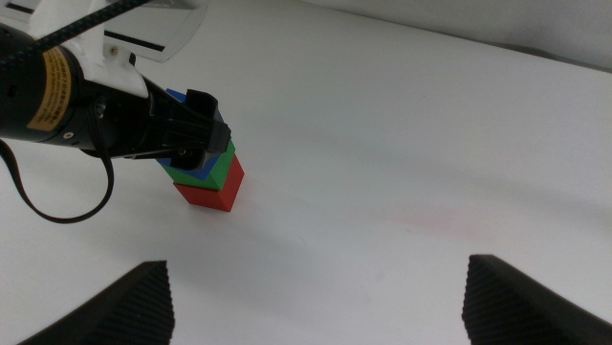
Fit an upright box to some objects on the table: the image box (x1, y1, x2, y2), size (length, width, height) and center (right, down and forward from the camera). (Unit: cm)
- red cube: [174, 155, 245, 212], [6.9, 4.0, 3.9], [-9.6, 2.0, 46.2] cm

